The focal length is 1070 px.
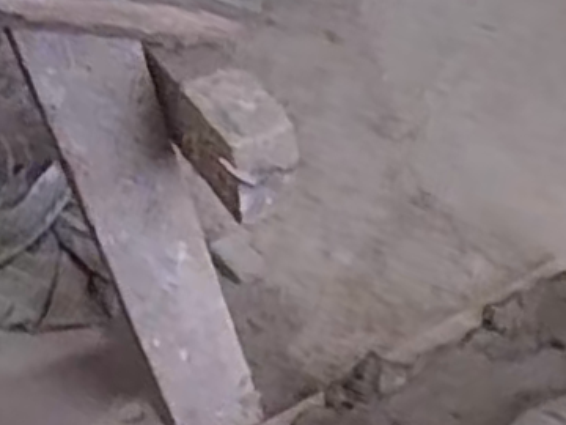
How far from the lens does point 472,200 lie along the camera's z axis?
818 millimetres

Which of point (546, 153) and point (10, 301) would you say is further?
point (546, 153)

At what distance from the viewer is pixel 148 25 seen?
18.88 inches

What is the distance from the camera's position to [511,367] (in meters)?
0.69

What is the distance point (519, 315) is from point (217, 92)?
1.037 ft

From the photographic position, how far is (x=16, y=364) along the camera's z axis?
72.4 centimetres

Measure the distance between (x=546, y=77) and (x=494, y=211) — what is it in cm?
16.0

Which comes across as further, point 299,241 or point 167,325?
point 299,241

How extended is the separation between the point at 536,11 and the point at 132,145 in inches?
21.37

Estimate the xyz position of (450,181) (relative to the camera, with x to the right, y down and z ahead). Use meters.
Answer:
(0.129, -0.023, 0.831)

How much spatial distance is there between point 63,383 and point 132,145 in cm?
24.4

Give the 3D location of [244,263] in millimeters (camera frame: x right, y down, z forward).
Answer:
(-28, 37, 775)

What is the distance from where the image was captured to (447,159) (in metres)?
0.85

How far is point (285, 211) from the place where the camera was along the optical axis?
805 millimetres

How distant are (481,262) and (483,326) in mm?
80

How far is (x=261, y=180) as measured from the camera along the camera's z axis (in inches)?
19.73

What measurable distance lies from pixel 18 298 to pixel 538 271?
0.37 m

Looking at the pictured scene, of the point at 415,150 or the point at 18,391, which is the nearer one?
the point at 18,391

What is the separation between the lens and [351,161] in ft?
2.77

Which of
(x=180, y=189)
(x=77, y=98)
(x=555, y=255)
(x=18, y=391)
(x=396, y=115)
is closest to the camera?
(x=77, y=98)

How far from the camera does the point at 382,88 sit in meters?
0.90

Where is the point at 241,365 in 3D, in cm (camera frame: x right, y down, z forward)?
(-2.5, 9.3, 64.5)

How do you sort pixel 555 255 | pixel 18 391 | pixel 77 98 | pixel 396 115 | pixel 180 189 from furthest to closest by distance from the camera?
1. pixel 396 115
2. pixel 555 255
3. pixel 18 391
4. pixel 180 189
5. pixel 77 98
